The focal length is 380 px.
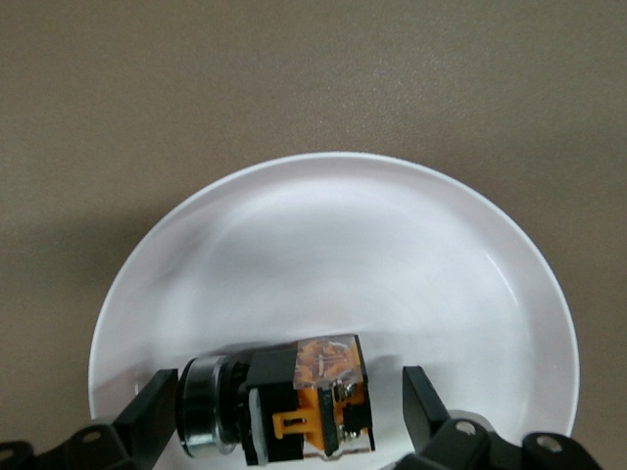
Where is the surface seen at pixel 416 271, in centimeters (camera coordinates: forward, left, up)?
(15.1, -4.0, -1.4)

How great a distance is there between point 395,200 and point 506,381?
92 millimetres

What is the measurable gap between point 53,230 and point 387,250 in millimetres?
133

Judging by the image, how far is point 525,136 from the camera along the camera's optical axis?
0.148 metres

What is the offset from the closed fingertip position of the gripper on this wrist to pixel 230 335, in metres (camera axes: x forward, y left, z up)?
(-0.009, 0.024, 0.019)

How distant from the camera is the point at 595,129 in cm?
14.8

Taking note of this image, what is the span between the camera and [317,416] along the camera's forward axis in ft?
0.419

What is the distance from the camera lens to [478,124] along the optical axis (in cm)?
14.7

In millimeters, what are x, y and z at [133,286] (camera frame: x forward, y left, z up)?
(142, 68, -19)

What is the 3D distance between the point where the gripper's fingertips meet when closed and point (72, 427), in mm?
99

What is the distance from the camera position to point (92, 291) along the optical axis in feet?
0.508

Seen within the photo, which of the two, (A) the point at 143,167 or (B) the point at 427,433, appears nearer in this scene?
(B) the point at 427,433

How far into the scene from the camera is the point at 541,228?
15.4 centimetres

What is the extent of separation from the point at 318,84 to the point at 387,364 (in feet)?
0.381

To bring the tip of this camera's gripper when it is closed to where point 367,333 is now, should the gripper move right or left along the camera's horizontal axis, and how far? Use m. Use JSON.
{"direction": "right", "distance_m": 0.032}

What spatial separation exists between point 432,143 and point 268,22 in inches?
3.01

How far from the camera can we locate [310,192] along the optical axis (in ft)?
0.467

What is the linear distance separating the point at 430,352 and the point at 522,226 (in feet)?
0.211

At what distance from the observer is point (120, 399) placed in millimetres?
150

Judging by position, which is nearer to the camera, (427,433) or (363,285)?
(427,433)

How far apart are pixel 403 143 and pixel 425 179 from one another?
2.3cm

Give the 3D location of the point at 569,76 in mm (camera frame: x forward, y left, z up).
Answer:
(144, -98, 61)

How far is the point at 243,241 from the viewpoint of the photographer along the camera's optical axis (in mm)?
147

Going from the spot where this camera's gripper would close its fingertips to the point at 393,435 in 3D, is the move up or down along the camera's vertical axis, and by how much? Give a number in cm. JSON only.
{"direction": "down", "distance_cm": 2.7}

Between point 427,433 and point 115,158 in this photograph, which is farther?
point 115,158
